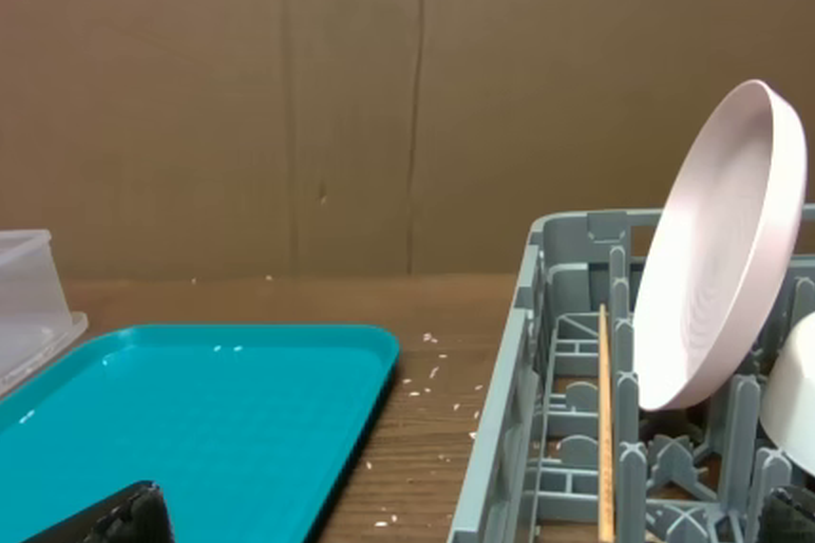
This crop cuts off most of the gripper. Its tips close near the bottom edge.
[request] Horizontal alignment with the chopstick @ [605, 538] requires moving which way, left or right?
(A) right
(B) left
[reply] (A)
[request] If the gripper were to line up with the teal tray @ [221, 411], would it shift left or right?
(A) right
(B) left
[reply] (B)
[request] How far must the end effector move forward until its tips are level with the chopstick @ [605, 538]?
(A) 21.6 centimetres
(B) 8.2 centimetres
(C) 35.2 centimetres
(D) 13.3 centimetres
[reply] (D)
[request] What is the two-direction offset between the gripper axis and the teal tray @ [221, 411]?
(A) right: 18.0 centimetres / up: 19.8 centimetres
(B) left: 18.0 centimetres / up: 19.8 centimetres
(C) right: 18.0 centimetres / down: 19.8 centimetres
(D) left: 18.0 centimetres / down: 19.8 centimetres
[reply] (D)
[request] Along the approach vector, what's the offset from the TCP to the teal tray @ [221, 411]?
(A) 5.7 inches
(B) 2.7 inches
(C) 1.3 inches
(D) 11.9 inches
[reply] (D)
